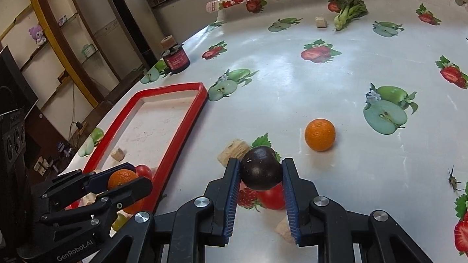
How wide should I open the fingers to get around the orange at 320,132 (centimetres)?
3.3 cm

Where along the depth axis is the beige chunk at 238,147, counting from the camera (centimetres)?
21.7 cm

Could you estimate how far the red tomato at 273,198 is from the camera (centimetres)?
17.0 cm

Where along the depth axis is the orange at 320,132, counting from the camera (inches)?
7.9 in

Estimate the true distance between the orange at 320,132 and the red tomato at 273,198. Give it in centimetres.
8.2 cm

